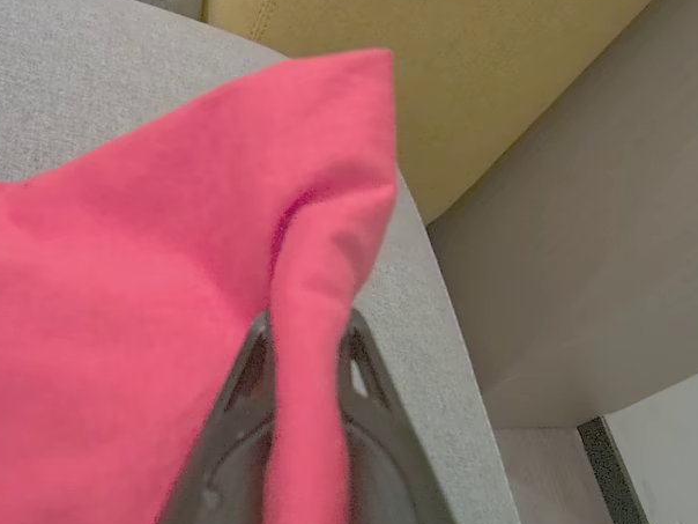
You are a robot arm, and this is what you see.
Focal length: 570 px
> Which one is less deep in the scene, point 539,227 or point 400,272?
point 400,272
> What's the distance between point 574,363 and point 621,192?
17.4 cm
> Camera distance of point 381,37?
43.0 cm
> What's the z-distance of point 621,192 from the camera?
49.1 cm
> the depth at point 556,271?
53.3 cm
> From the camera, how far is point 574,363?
56.9 cm
